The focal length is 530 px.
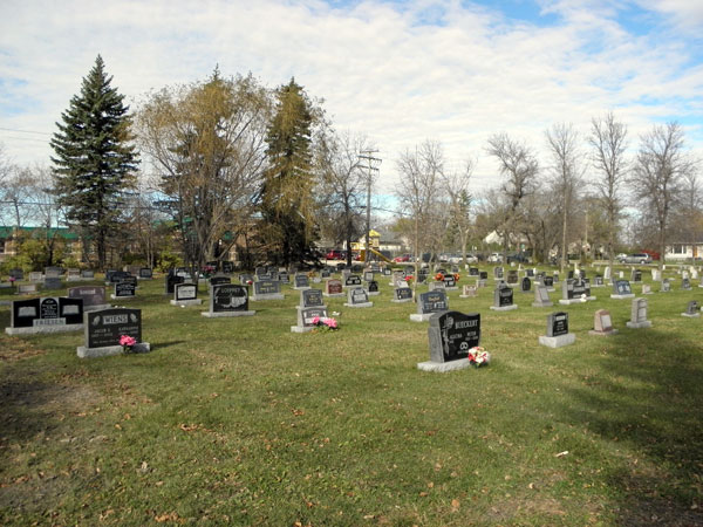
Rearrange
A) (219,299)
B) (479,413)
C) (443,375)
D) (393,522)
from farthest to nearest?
1. (219,299)
2. (443,375)
3. (479,413)
4. (393,522)

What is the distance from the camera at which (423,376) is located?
9312mm

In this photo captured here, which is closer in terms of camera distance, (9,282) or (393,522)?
(393,522)

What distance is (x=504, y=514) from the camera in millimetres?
4719

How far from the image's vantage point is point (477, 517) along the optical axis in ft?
15.3

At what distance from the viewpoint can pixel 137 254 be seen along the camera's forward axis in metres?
41.6

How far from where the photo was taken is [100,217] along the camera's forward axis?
128ft

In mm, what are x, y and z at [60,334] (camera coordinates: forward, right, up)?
(13242, -7305, -1778)

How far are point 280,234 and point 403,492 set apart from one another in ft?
131

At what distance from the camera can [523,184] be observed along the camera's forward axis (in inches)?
2170

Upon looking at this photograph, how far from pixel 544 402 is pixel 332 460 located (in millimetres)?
3757

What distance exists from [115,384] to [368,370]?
430 centimetres

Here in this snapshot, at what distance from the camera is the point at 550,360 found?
423 inches

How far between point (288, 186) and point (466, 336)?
33808mm

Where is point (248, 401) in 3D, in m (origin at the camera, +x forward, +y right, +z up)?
(7.79, -1.51, -2.03)

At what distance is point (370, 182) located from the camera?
1882 inches

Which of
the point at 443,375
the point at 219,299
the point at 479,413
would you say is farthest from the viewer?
the point at 219,299

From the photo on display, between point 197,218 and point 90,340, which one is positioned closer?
point 90,340

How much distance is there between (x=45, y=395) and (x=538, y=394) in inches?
297

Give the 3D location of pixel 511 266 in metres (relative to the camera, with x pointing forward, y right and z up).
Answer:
(56.47, 17.11, -0.31)

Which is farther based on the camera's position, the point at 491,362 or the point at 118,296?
the point at 118,296

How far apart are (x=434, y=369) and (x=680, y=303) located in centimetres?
1630

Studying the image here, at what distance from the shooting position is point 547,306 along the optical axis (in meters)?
20.3
